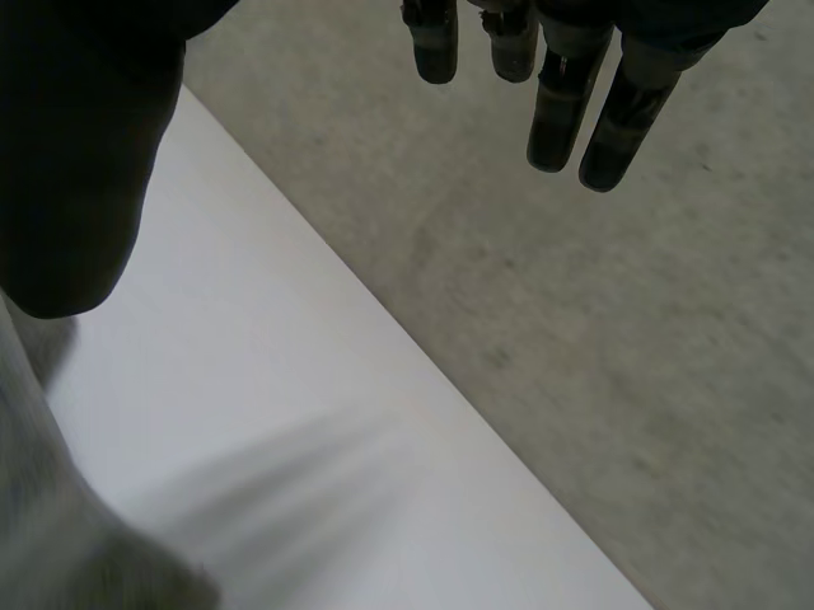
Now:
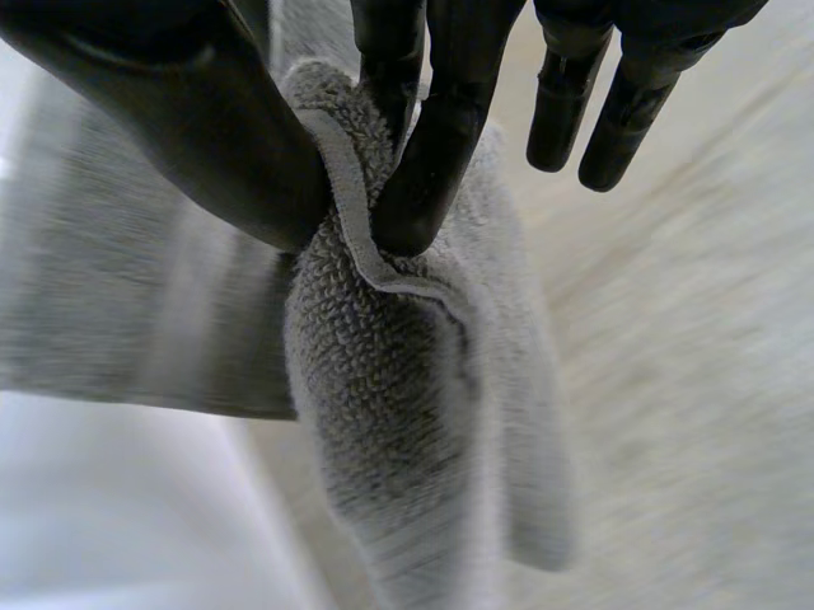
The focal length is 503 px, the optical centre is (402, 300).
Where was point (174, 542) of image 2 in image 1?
[288, 293]
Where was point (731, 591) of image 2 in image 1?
[800, 257]
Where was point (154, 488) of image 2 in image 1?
[257, 256]
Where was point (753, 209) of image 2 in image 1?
out of view
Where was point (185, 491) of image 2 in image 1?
[283, 259]
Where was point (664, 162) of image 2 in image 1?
out of view
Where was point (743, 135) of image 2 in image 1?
out of view
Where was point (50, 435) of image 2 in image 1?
[158, 214]
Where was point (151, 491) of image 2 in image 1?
[256, 257]
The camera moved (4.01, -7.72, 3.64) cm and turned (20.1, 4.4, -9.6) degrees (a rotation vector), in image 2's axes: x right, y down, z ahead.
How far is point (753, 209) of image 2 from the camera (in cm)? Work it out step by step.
Match in image 1: out of view, so can't triangulate
Estimated depth ≈ 58.2 cm
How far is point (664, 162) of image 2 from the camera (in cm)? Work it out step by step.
Match in image 1: out of view, so can't triangulate
Estimated depth ≈ 64.1 cm
